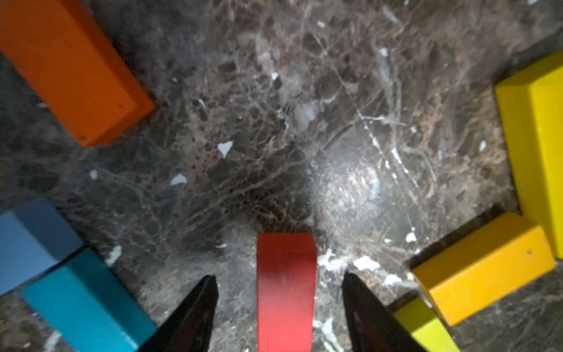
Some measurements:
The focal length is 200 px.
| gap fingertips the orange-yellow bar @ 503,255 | 11 centimetres |
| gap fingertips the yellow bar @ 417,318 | 8 centimetres |
